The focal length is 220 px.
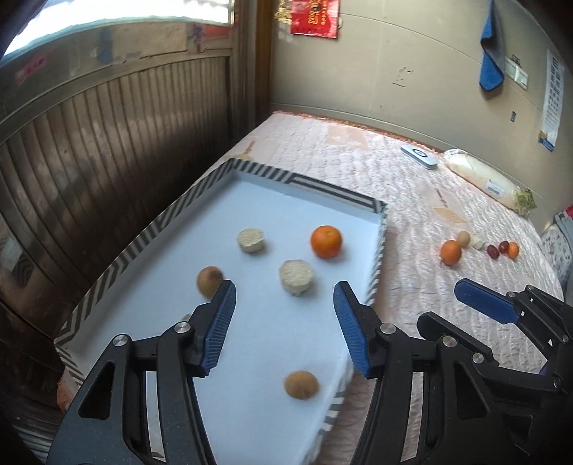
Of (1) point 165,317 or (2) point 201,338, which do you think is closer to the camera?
(2) point 201,338

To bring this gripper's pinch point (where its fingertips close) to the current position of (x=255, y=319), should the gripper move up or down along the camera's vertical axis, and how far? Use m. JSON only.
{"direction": "down", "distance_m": 0.040}

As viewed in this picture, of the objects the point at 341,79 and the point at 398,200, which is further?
the point at 341,79

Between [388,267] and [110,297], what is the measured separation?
0.297 meters

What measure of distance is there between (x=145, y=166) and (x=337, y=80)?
2.220ft

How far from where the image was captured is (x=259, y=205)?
282mm

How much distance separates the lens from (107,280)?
0.159m

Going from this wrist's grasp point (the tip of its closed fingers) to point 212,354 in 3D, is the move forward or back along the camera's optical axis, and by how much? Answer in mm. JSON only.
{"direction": "back", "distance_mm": 57}

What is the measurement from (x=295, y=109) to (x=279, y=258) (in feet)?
2.331

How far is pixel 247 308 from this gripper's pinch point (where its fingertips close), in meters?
0.072

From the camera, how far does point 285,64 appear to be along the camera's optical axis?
62.3 cm

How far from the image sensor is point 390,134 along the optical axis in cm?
55.8

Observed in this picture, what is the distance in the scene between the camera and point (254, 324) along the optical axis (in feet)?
0.582

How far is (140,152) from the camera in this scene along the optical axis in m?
0.305

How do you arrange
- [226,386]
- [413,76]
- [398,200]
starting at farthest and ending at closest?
[413,76] → [398,200] → [226,386]

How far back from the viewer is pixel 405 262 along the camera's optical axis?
23.2 cm

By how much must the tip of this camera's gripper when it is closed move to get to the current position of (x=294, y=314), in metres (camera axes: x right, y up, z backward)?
(0.010, -0.036, -0.055)

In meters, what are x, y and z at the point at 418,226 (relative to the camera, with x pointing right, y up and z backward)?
(0.196, 0.010, -0.278)

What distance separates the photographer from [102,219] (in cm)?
25.7

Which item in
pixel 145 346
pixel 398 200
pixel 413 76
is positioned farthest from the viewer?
pixel 413 76

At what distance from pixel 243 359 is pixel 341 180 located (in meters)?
0.292

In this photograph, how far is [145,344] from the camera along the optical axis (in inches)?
2.65

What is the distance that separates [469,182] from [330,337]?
55.0cm

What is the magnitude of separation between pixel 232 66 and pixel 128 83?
14.64 inches

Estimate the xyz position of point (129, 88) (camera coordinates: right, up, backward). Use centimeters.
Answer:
(-24.2, 22.9, -22.4)

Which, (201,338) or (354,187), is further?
(354,187)

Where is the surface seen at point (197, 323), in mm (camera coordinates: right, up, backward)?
(-35, -36, -80)
